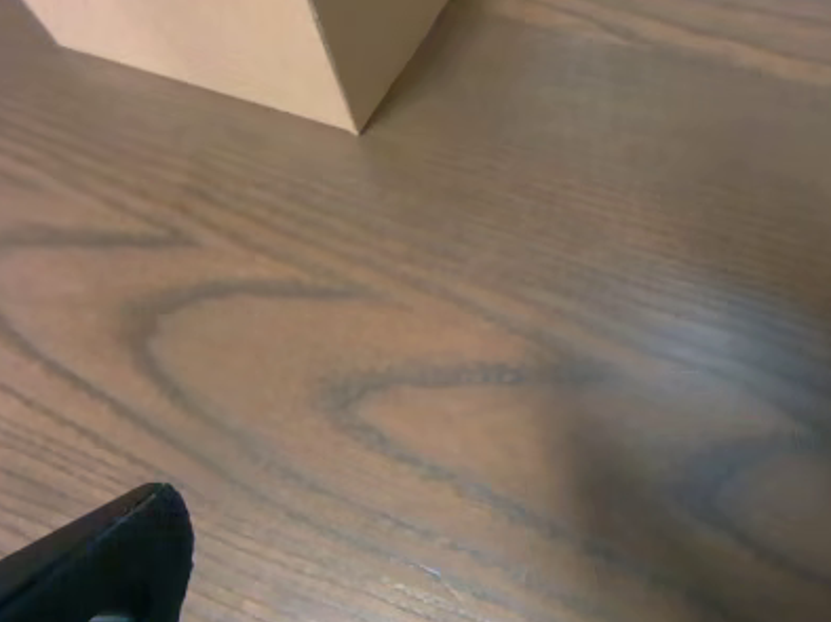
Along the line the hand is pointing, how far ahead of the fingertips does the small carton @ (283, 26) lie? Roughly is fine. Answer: 9 in.
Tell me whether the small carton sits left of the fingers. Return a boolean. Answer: true
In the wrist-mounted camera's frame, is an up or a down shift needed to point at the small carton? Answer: Move the hand up.
